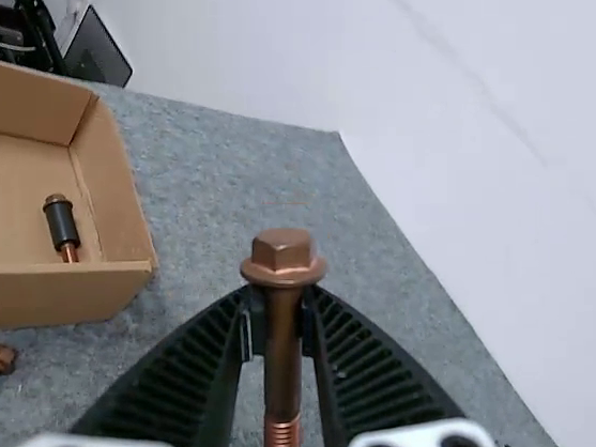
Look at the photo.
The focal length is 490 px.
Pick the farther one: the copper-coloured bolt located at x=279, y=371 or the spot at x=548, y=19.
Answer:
It would be the spot at x=548, y=19.
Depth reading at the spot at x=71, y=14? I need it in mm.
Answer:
Its depth is about 1233 millimeters.
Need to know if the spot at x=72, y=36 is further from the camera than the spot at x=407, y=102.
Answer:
Yes.
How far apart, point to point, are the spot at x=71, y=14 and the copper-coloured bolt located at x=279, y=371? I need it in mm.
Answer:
Around 1364 millimeters.
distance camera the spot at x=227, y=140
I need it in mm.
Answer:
Maybe 625 millimeters.
